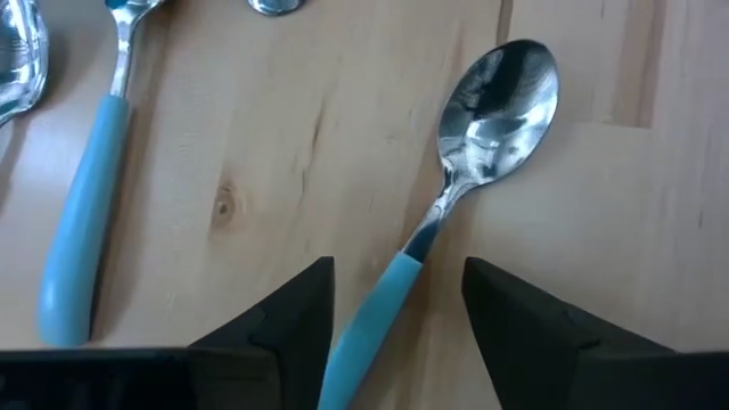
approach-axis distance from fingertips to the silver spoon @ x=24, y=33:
4.4 cm
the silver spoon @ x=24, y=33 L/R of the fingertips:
Left
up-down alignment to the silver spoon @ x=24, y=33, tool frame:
Up by 6.9 cm
